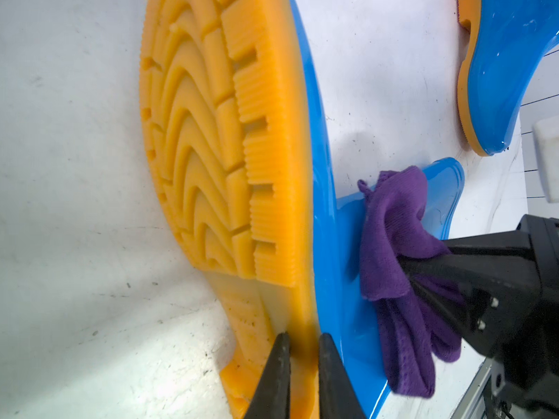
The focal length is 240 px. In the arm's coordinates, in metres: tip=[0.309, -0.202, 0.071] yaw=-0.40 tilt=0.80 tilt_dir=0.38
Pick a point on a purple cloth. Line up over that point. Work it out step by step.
Purple cloth: at (416, 333)
Spot straight below the gripper: (295, 342)
Gap right in the image ≈ 0.094 m
Gap up in the image ≈ -0.020 m (measured parallel to the ground, though from here the point appears above the landing spot)
Image right, in the arm's axes = (cos(yaw), sin(yaw)) = (cos(-0.40), sin(-0.40)) = (0.921, -0.389)
Image up, in the arm's axes = (-sin(yaw), cos(yaw)) = (0.389, 0.921)
Move = gap right * image right + gap up * image up = 0.094 * (0.921, -0.389) + (-0.020) * (0.389, 0.921) = (0.079, -0.055) m
Target = tip + move = (0.309, -0.202) + (0.079, -0.055) = (0.388, -0.257) m
Length of the move = sqrt(0.079^2 + (-0.055)^2) = 0.096 m
Lined up already (within 0.02 m)? 0.096 >= 0.02, so no
